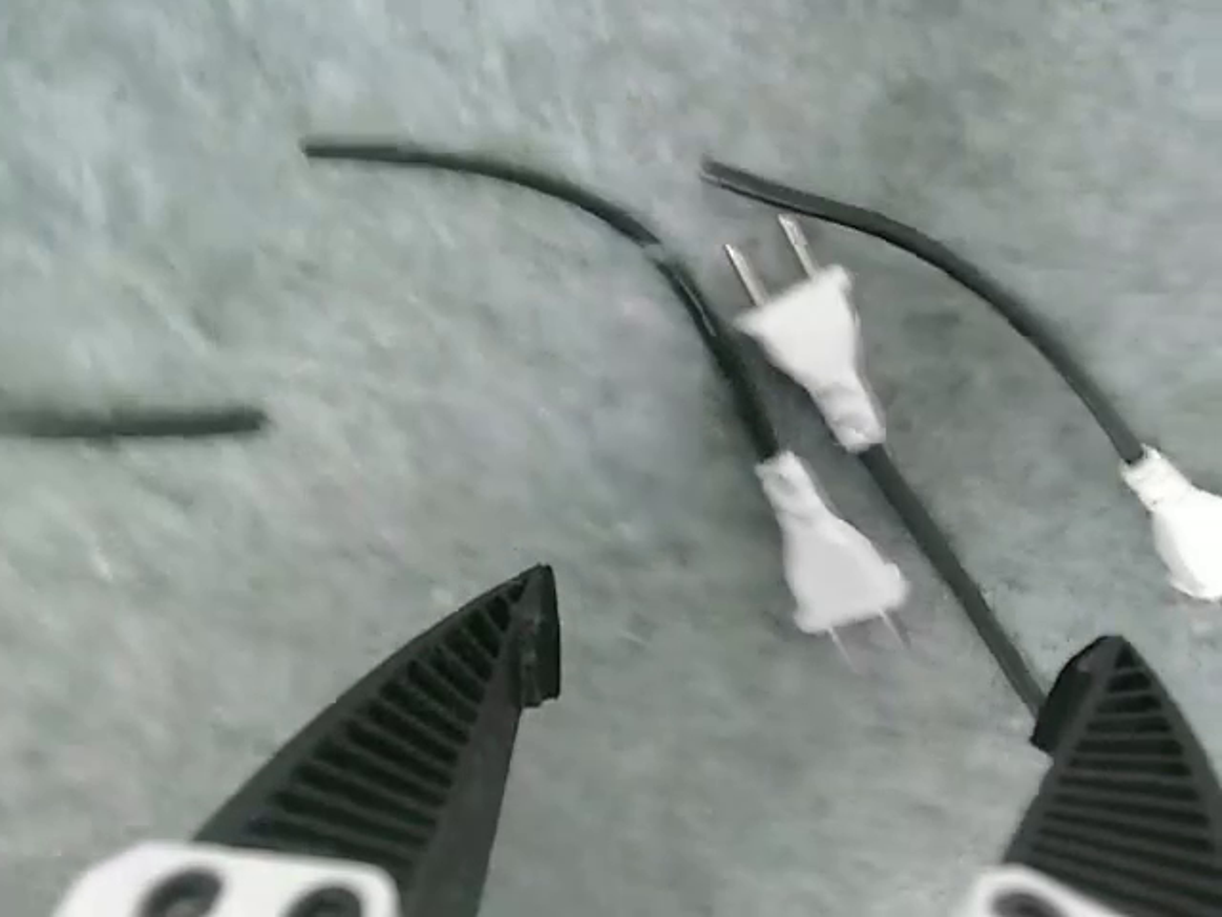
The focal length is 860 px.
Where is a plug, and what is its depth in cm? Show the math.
Pixel: (808, 329)
Endpoints: (777, 368), (850, 303)
Size in pixels = √((850 - 777)² + (368 - 303)²) = 98 px
Real size ≈ 2.0 cm
Distance from the camera = focal length · real size / size in pixels = 860 · 2.0 / 98 = 17.6 cm
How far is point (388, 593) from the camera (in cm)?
18.6
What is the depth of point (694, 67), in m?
0.181
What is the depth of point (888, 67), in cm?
18.8
